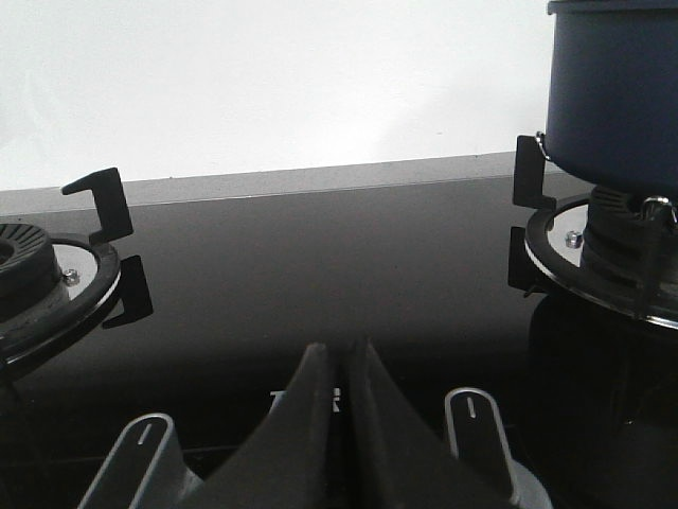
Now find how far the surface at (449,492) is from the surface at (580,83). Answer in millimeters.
Around 239mm, point to point.
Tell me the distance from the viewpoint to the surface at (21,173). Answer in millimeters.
It's 555mm away.
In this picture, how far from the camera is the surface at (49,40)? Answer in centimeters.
Its depth is about 50.1cm.
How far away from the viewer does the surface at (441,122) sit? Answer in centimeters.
Estimated at 53.8cm.
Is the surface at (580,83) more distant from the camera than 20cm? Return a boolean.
True
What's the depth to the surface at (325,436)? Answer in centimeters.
It's about 8.0cm away.
